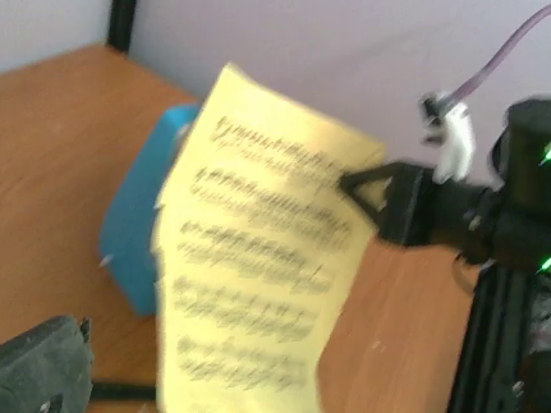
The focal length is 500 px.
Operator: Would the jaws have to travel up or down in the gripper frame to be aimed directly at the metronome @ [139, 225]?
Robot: In the gripper frame, the vertical direction toward the metronome @ [139, 225] is down.
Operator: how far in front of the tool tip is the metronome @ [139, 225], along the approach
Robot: 0.325 metres.
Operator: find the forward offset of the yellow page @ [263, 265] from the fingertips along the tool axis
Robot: About 0.289 metres, forward only.
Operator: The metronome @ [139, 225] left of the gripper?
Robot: Yes
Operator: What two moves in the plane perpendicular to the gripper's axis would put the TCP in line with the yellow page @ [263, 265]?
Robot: To center the yellow page @ [263, 265] on the tool axis, the gripper moves 0.050 metres left and 0.193 metres down.
